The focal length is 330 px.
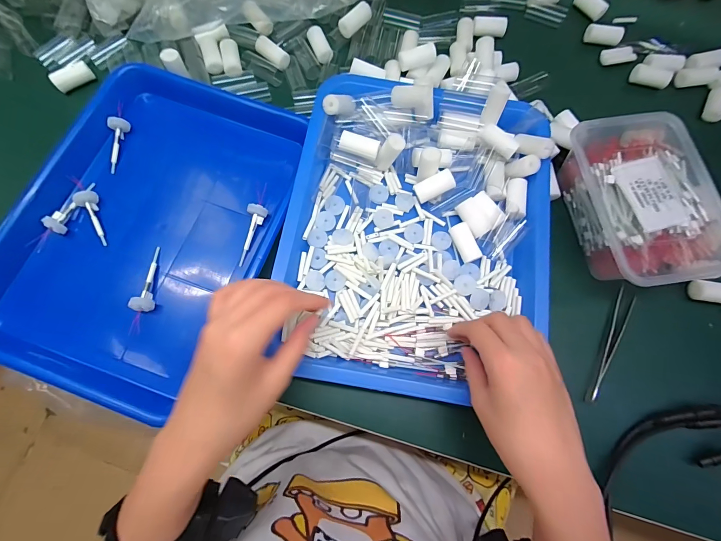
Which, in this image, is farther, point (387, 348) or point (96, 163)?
point (96, 163)

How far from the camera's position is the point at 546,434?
22.0 centimetres

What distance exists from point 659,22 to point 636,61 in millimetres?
92

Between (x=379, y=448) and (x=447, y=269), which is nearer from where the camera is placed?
(x=447, y=269)

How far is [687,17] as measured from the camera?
46.4 cm

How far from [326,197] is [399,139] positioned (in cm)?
9.7

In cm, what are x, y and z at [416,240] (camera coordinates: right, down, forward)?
(5.9, -3.2, 35.5)

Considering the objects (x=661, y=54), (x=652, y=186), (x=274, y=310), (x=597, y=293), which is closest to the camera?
(x=274, y=310)

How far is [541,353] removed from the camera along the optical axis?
0.253 meters

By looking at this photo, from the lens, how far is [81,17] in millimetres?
406

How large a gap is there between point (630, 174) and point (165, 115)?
1.702ft

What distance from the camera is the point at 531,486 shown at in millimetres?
224

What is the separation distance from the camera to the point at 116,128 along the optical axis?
376 millimetres

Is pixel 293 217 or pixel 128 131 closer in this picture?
pixel 293 217

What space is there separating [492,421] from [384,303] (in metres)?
0.136

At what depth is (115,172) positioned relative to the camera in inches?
14.78

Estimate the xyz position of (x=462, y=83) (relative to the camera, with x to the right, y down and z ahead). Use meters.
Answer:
(0.117, -0.214, 0.383)

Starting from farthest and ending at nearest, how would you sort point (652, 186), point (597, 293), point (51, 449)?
point (51, 449) > point (597, 293) > point (652, 186)

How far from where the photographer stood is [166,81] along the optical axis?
1.270 feet

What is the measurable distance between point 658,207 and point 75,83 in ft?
2.134

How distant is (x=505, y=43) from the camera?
0.449 metres

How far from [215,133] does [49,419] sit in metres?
1.087

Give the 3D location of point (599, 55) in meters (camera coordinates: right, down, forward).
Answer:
(0.314, -0.282, 0.440)
